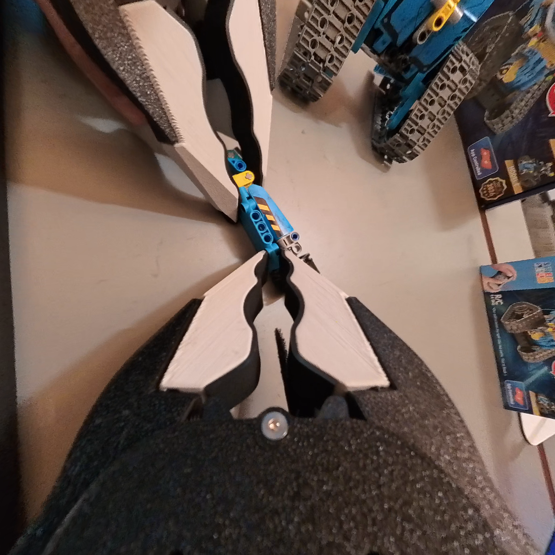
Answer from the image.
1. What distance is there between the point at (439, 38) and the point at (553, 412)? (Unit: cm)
39.3 cm.
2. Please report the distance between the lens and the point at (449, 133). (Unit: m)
0.345 m.
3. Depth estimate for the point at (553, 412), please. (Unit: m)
0.263 m.
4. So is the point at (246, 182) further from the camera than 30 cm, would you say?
Nope.
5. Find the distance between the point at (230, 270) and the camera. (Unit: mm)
160 mm.
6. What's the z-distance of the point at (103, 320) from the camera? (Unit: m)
0.123 m.
